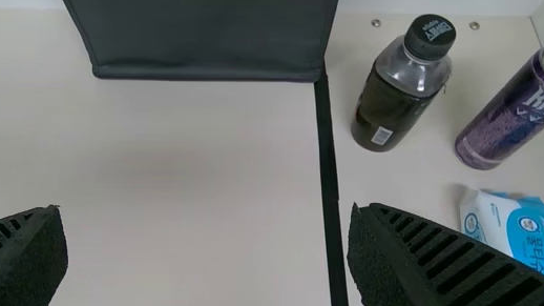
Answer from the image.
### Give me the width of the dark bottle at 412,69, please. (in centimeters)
A gripper closing on the dark bottle at 412,69 needs an opening of about 6.8 cm.

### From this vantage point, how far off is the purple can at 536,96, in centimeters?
Seen from the camera, the purple can at 536,96 lies at a depth of 37.5 cm.

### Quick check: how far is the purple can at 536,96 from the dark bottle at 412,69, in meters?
A string stretched from the purple can at 536,96 to the dark bottle at 412,69 would measure 0.114 m.

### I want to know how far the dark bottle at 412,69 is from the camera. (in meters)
The distance between the lens and the dark bottle at 412,69 is 0.384 m.

